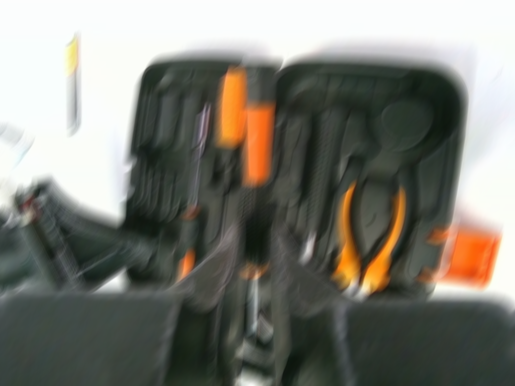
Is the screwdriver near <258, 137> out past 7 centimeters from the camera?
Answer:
yes
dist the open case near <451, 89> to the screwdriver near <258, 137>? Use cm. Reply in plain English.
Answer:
They're about 15 centimeters apart.
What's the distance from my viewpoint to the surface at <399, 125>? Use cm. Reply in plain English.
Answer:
22 centimeters or so.
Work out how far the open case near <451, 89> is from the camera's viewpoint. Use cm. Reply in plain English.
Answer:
Around 20 centimeters.
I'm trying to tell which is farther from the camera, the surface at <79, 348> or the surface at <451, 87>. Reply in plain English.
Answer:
The surface at <451, 87>, it's more distant.
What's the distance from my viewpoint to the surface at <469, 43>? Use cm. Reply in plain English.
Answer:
The camera is 22 centimeters from the surface at <469, 43>.
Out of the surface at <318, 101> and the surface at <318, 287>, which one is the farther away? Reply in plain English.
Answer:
The farther one is the surface at <318, 101>.
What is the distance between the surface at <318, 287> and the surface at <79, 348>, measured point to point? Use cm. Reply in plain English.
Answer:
It's about 6 centimeters.
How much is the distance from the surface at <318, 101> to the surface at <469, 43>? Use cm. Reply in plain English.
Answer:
Looks like 11 centimeters.
